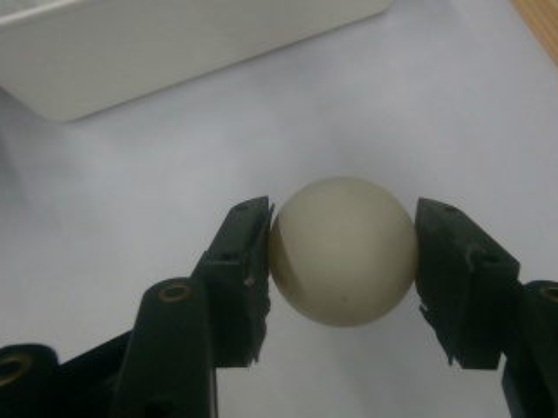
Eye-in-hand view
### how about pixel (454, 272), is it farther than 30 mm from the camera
Yes

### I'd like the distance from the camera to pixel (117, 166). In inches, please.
9.7 in or so.

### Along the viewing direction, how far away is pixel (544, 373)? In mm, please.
The camera is 53 mm from pixel (544, 373).

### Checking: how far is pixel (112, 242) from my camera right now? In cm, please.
23.6 cm.

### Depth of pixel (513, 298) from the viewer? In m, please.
0.068 m or so.

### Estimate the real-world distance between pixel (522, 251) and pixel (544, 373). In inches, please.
Roughly 9.4 in in a straight line.

